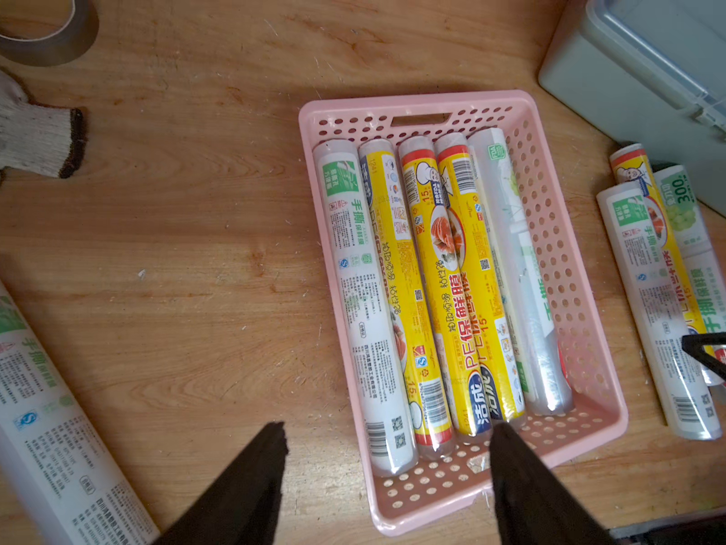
| pixel (166, 328) distance to camera | 12.0 inches |
| pixel (179, 388) compared to pixel (718, 490), nearer | pixel (179, 388) |
| pixel (182, 218) distance from the shallow pink perforated plastic basket at pixel (414, 102) | 10.1 inches |
| sensor-to-shallow pink perforated plastic basket at pixel (414, 102) distance | 11.5 inches |
| nearer of pixel (282, 179) and pixel (216, 492) | pixel (216, 492) |
